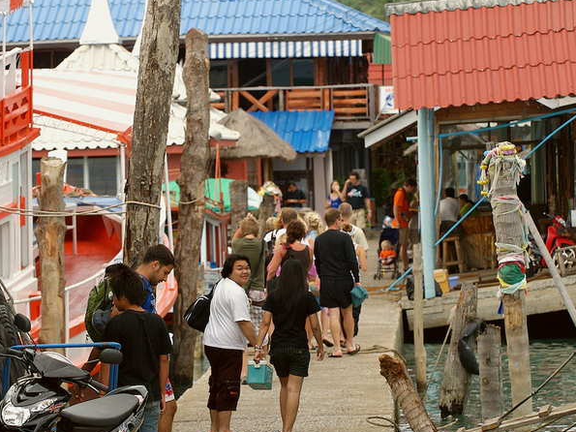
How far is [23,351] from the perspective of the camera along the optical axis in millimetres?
11657

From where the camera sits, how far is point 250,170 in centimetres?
5639

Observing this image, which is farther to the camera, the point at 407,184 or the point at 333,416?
the point at 407,184

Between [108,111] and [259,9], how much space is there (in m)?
31.7

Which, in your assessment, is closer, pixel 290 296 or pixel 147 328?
pixel 147 328

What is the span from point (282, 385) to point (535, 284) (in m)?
13.7

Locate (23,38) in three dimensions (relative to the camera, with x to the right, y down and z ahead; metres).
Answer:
(-7.86, -5.28, 62.63)

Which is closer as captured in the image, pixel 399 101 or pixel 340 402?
pixel 340 402

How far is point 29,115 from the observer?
28425 mm

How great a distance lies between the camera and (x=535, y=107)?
108 feet

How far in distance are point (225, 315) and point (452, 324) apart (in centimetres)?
744

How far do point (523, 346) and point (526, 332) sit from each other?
5.6 inches

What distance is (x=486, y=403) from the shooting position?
21138 millimetres

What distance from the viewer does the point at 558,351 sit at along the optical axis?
31712 mm

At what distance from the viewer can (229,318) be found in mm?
17131

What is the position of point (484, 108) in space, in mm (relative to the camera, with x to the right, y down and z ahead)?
(3024, -1661, 32470)

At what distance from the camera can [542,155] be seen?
144 ft

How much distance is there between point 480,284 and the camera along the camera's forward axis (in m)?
32.4

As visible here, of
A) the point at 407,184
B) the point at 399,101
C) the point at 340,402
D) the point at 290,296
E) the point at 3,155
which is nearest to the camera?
the point at 290,296

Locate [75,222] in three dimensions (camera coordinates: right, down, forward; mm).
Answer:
(-3825, 114, 38047)

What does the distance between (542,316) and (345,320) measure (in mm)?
8808

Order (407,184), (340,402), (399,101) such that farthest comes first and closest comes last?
(407,184), (399,101), (340,402)

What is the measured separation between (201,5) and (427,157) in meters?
33.2
